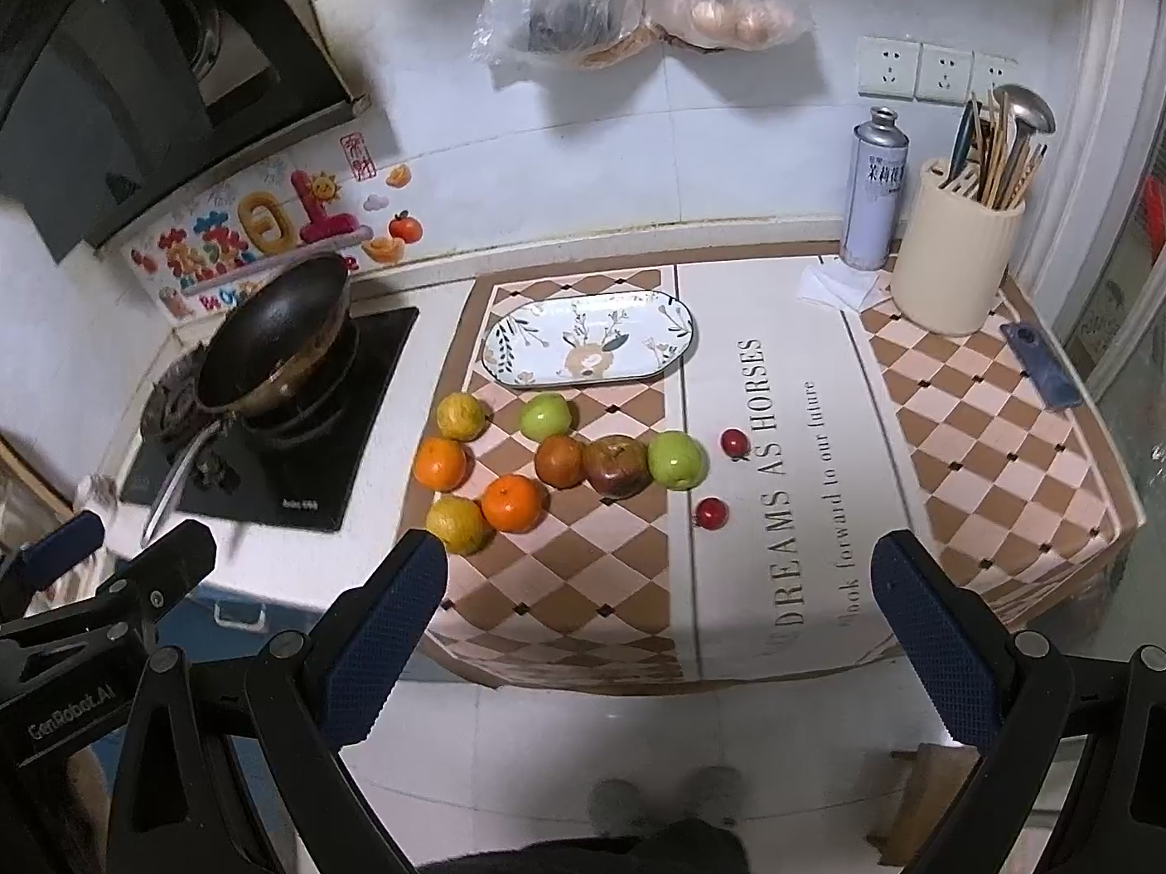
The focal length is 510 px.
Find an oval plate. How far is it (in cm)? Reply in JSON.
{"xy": [618, 335], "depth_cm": 66.8}
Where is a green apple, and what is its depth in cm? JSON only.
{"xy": [678, 461], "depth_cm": 50.0}
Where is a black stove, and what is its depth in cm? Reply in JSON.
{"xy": [282, 469], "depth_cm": 58.2}
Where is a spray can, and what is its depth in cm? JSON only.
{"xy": [880, 143], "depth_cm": 56.4}
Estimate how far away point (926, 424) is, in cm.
53.7
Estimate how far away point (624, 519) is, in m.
0.507
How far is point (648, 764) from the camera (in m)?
0.923
